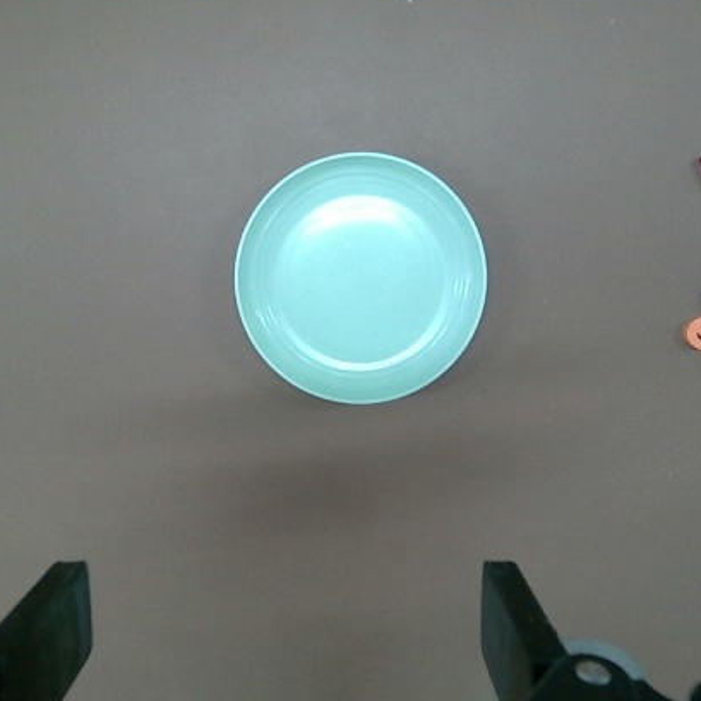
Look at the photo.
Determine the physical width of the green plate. 20 cm
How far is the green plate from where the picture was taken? 54 cm
